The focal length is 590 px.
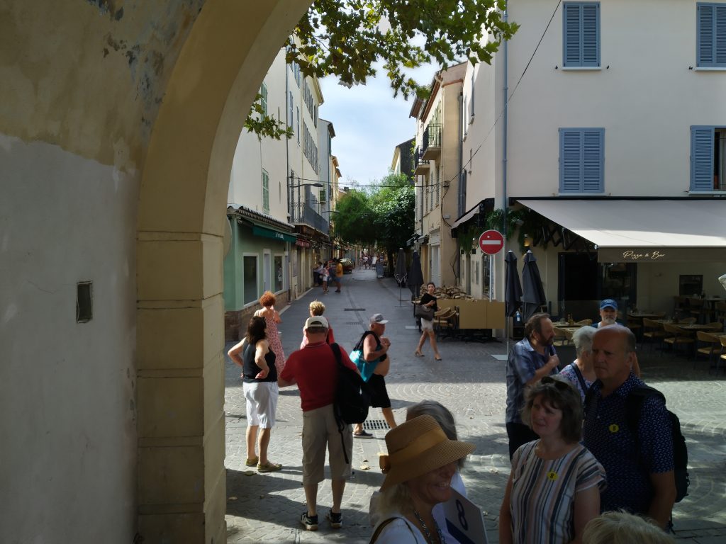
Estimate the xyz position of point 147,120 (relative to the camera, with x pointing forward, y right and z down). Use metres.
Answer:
(3.38, -1.23, -0.87)

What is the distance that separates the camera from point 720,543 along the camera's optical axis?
4.32 m

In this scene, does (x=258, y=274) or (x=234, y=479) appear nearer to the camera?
(x=234, y=479)

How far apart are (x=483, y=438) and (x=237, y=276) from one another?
374 inches

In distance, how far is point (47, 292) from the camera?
2.41 metres

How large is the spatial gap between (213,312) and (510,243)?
12.8 m

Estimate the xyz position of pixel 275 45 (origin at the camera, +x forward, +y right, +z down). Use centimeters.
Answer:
(387, -57, -148)

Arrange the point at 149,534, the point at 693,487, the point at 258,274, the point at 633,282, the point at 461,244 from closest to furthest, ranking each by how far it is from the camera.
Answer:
the point at 149,534 → the point at 693,487 → the point at 633,282 → the point at 258,274 → the point at 461,244

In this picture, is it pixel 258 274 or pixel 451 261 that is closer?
pixel 258 274

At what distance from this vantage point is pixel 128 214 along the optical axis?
339 centimetres

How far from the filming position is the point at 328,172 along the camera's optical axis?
57.8m

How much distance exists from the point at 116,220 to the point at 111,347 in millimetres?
682

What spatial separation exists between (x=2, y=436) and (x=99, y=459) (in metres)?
0.96

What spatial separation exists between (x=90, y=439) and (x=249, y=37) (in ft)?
7.78

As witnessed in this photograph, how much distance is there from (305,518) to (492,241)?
8691mm

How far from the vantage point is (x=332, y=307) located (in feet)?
82.1

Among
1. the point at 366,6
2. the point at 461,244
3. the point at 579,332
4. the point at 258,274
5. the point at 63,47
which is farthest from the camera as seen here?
the point at 461,244

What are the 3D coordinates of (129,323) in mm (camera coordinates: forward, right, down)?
(3422, -1348, 297)

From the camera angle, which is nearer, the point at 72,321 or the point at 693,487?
the point at 72,321

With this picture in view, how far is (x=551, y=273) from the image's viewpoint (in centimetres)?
1554

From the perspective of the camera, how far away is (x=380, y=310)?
23.6 metres

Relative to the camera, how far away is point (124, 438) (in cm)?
333

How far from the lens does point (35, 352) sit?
2.31 metres
